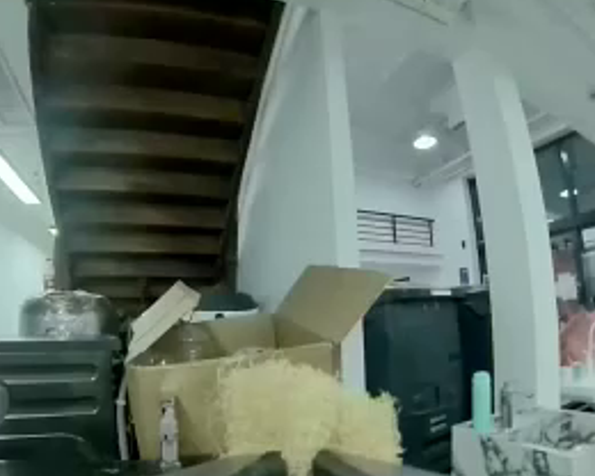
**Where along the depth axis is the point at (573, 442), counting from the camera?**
99 centimeters

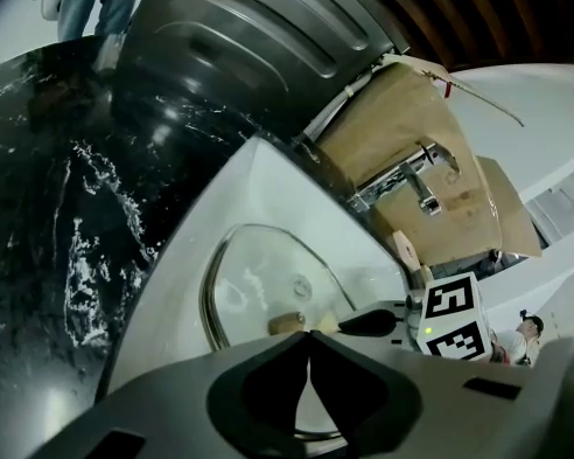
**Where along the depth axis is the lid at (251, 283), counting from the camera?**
24 centimeters

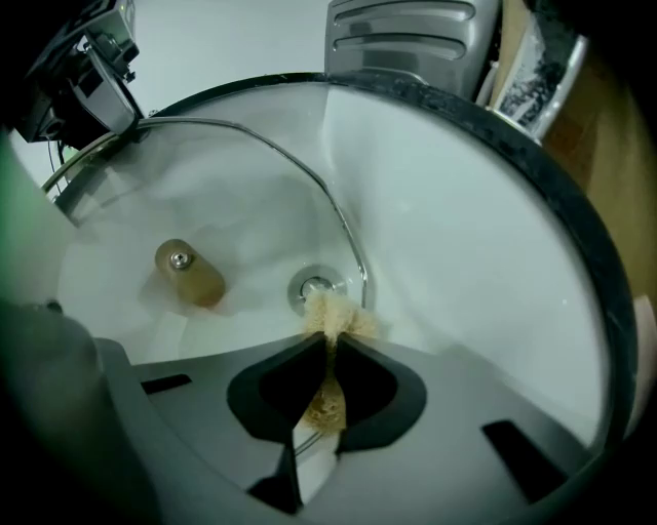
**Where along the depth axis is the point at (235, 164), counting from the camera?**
16 centimeters

